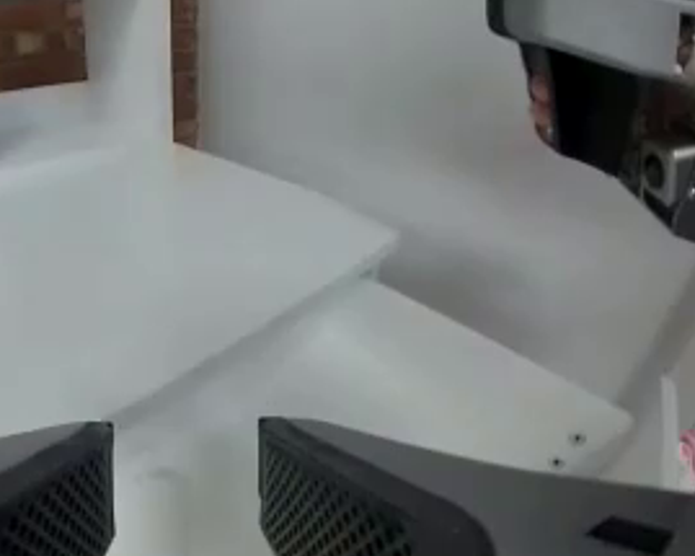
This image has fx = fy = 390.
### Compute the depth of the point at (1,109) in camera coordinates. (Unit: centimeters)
42.5

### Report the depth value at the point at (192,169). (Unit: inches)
17.3

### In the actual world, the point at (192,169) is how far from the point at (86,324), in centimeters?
28.7

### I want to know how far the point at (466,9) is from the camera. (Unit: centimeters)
55.3

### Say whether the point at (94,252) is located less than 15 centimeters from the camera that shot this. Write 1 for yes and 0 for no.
0

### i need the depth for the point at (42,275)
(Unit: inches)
9.0

